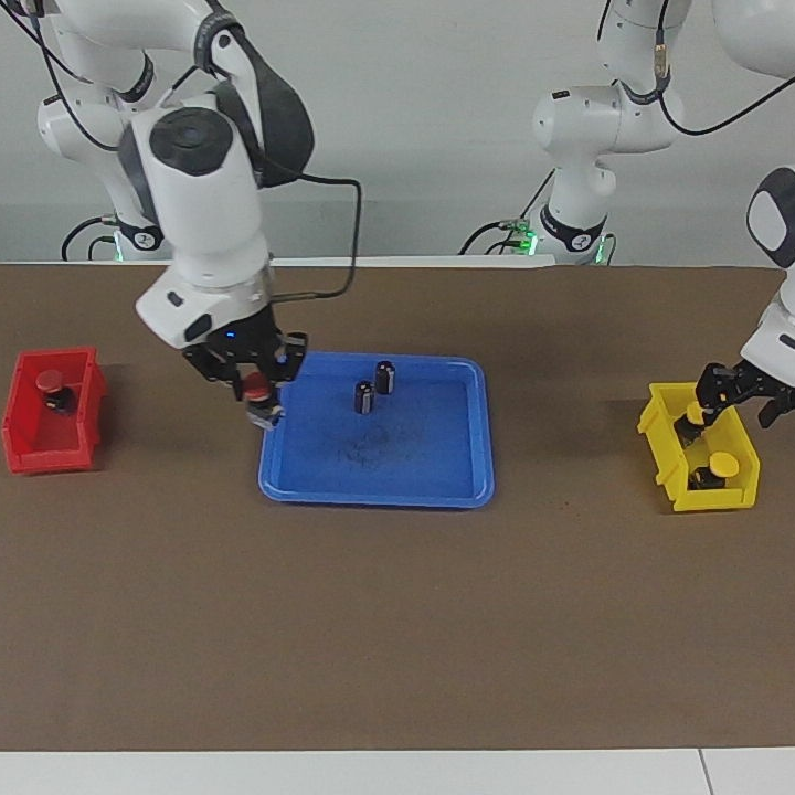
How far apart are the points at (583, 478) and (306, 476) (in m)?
0.407
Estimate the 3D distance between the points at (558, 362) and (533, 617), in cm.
43.2
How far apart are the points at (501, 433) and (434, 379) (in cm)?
14.1
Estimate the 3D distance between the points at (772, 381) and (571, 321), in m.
0.432
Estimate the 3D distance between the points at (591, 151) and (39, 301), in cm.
98.3
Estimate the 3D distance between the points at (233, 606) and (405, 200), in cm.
134.5
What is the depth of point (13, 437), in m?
0.956
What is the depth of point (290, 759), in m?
0.777
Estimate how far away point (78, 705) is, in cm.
80.7
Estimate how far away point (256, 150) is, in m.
0.619
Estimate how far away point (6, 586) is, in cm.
88.8
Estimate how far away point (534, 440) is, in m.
1.035
